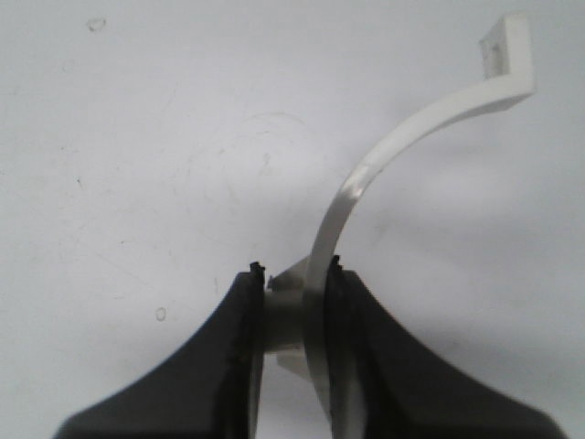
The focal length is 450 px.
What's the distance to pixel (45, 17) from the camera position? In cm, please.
Somewhere near 22.0 centimetres.
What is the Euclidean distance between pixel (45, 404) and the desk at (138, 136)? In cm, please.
I'd say 12.9 centimetres.
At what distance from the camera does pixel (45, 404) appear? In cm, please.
About 20.6 centimetres from the camera.
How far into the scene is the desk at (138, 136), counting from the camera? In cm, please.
21.2 centimetres or so.
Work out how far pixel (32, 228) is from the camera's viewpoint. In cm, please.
That's 21.2 centimetres.
